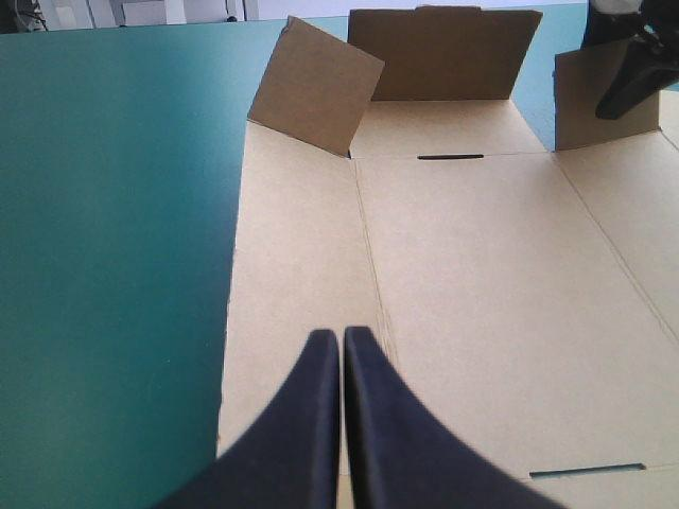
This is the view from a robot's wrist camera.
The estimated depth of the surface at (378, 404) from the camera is 8.3cm.
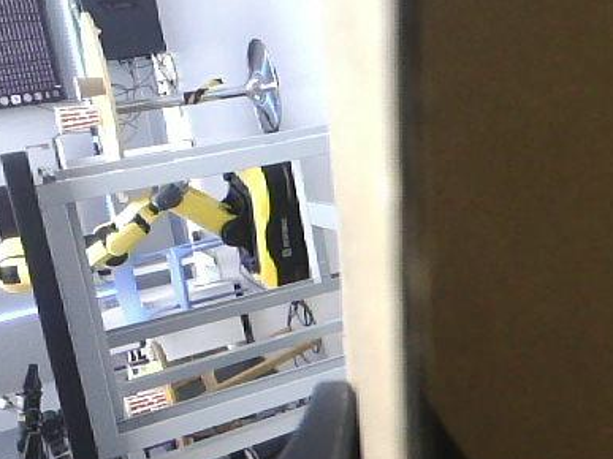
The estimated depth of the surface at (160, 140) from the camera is 546.4cm.
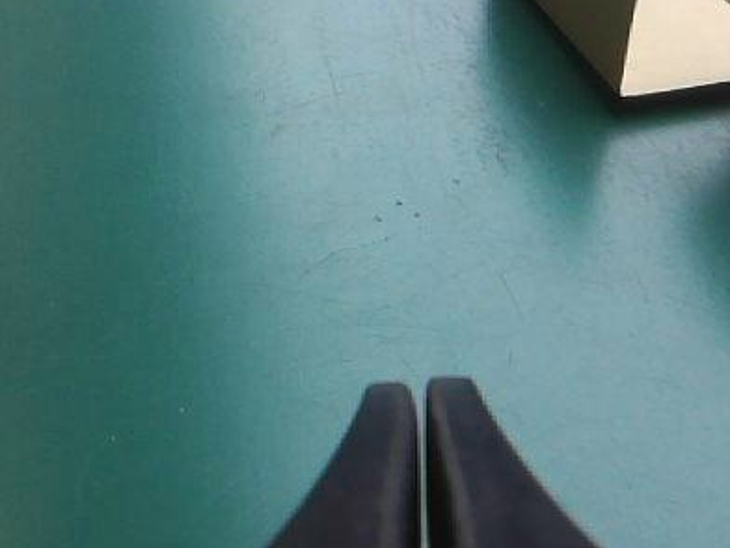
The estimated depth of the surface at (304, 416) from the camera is 32.6cm.
